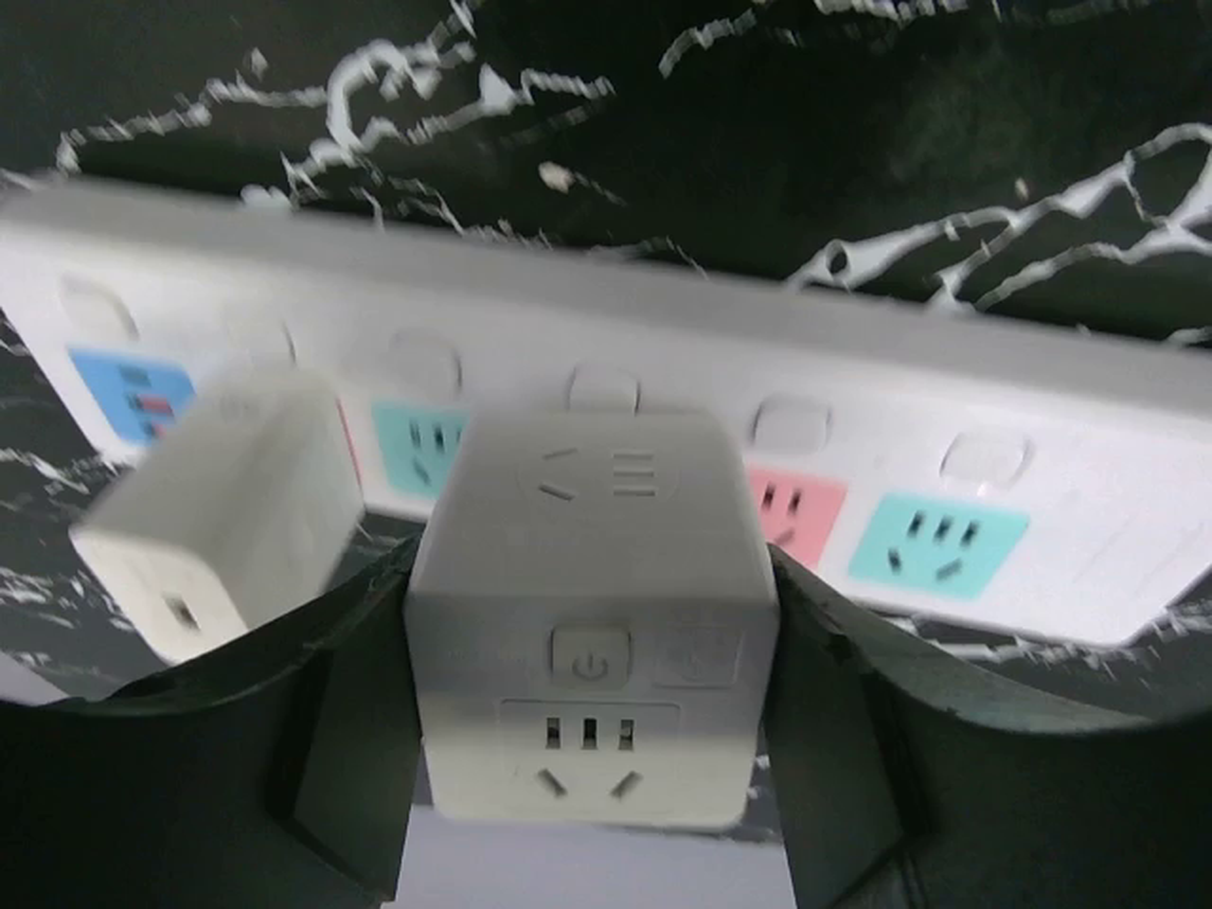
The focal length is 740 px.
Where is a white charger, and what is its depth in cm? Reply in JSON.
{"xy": [591, 610], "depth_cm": 11.3}
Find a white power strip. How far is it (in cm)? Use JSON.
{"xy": [974, 472], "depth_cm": 15.9}
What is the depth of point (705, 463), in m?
0.136
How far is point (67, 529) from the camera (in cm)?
32.3
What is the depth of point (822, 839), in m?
0.098
